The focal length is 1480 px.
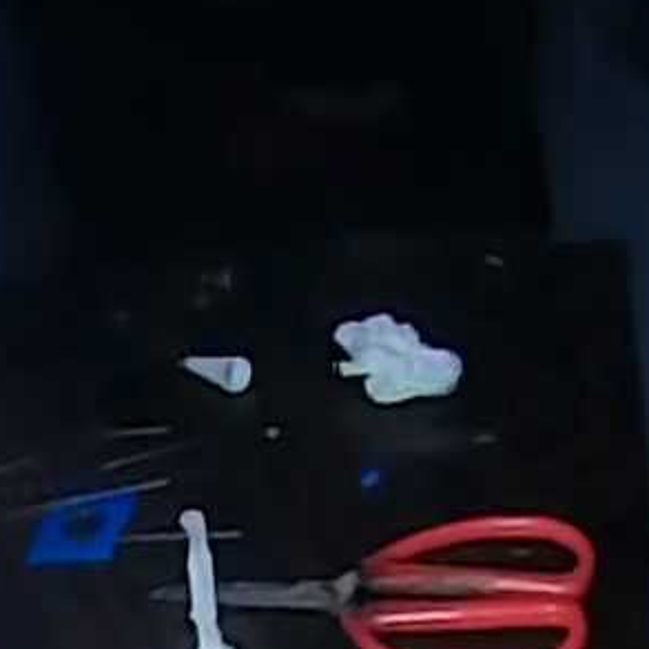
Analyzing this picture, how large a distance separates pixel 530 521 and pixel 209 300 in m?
0.222

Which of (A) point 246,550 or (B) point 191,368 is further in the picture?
(B) point 191,368

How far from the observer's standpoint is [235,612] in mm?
488

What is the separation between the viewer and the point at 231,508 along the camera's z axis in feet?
1.746

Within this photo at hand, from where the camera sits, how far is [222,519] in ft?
1.733

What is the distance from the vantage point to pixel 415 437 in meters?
0.588

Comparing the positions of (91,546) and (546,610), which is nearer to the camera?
(546,610)

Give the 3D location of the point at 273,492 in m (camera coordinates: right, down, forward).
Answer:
(-0.019, 0.062, 0.545)

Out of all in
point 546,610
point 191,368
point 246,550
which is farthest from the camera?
point 191,368

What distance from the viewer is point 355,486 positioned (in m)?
0.546

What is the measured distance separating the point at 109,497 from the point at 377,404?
11.5cm

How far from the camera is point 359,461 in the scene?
574 mm

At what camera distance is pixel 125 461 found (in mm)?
574

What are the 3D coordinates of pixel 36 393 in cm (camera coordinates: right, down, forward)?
(-12.7, 3.1, 65.8)

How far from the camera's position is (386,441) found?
0.587 metres

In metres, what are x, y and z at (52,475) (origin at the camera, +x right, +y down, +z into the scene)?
(-0.105, 0.058, 0.575)

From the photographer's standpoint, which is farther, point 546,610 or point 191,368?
point 191,368

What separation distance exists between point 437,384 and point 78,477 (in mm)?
143

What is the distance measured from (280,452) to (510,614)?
135mm

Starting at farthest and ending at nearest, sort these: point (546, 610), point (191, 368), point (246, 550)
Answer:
point (191, 368) > point (246, 550) > point (546, 610)

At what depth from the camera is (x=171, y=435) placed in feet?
1.938

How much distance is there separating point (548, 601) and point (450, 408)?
0.134 m

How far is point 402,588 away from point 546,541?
0.054m
